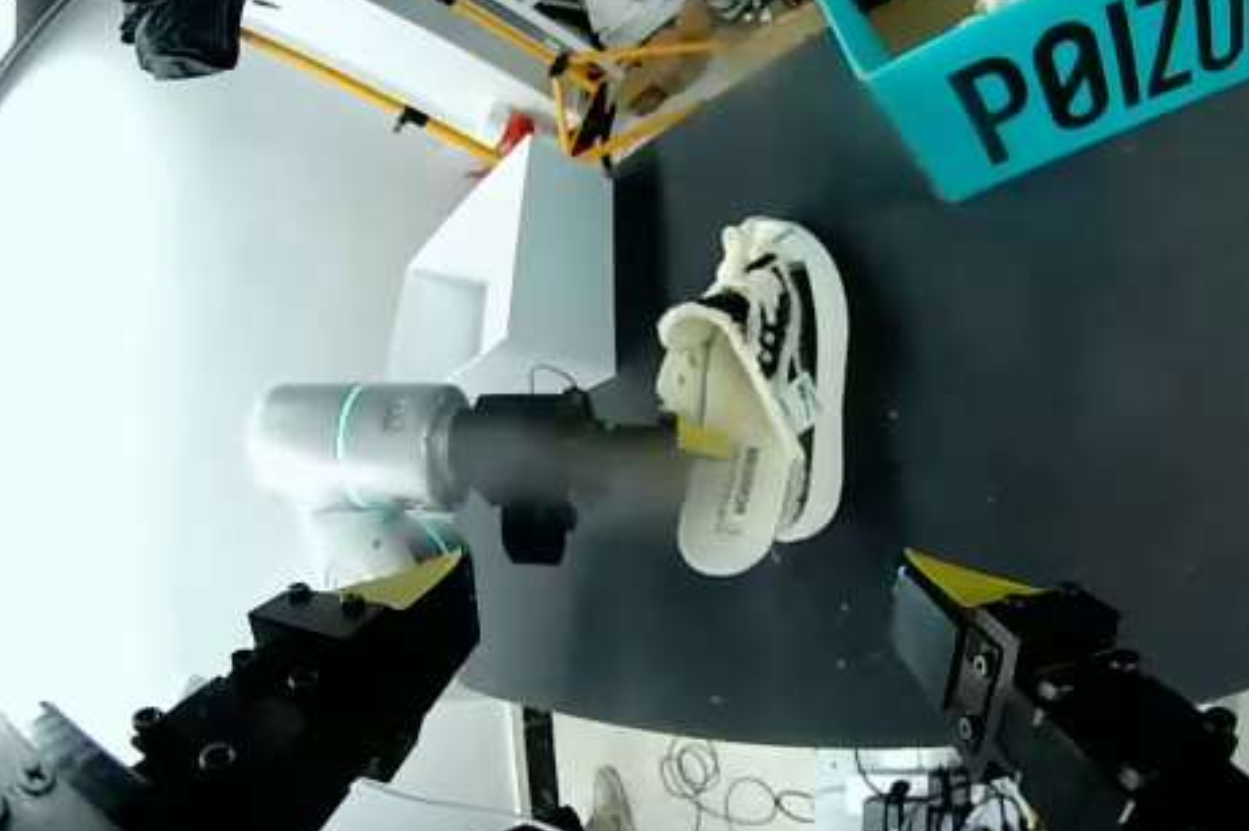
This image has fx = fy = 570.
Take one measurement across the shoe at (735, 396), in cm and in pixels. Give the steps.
True size ≈ 13.4 cm
Edge pixels: (659, 396), (843, 396)
Size in pixels = 843 − 659 = 184 px
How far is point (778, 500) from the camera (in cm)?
35.6
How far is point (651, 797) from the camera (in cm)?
129.4
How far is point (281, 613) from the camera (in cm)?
6.8
